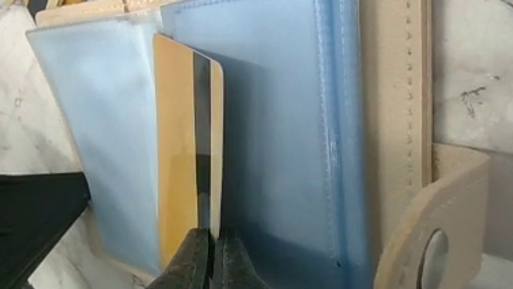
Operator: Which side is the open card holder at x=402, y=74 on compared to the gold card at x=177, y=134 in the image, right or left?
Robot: right
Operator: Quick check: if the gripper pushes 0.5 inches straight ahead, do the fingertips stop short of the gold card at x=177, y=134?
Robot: yes
